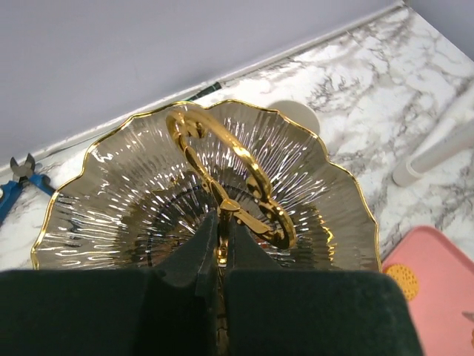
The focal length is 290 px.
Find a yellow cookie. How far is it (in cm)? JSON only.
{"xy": [404, 276], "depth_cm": 39.4}
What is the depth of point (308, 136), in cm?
18.7
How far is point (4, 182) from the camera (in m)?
0.403
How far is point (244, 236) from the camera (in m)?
0.109
